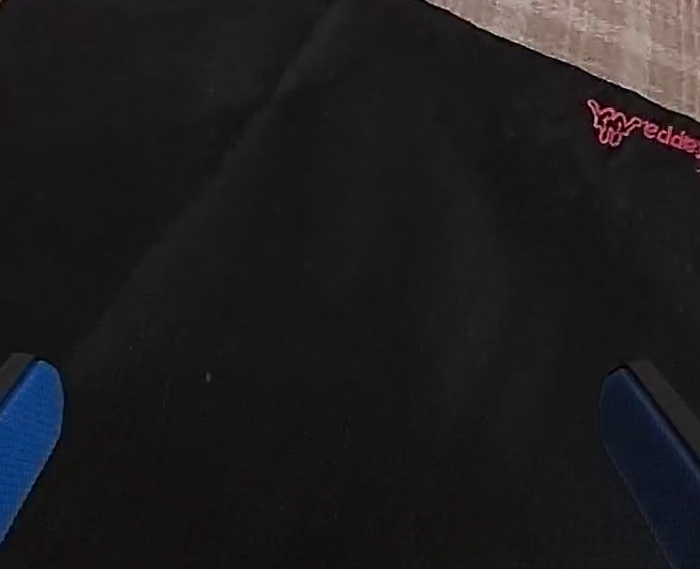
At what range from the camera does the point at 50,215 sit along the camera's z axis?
0.16 meters

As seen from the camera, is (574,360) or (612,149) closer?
(574,360)

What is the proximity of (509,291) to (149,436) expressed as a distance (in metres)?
0.10

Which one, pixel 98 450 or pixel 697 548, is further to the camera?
pixel 98 450

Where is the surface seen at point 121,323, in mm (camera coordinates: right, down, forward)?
(-54, 11, 151)

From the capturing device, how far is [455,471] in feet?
0.49

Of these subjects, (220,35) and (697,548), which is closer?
(697,548)

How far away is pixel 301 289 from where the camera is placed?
0.528 feet

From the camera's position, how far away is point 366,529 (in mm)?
143

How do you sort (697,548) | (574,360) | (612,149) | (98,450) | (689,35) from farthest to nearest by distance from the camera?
(689,35) → (612,149) → (574,360) → (98,450) → (697,548)

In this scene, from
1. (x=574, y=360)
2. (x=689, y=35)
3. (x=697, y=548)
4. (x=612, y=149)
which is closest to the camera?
(x=697, y=548)

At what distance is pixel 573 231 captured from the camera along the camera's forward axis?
0.577 feet

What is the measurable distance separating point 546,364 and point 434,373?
0.099ft

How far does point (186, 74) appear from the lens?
0.575ft

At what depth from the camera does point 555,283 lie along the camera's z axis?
0.17 meters

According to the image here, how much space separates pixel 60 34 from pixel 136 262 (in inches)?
3.10

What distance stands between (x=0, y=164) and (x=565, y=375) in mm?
161

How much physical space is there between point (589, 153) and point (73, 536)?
0.17m

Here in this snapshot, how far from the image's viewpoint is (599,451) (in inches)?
6.18

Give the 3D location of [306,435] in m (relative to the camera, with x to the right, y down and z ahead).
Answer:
(-0.010, 0.035, 0.149)

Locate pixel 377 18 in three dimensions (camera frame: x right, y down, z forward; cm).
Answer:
(0.9, -8.0, 18.9)

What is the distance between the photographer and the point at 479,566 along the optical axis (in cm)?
14.3
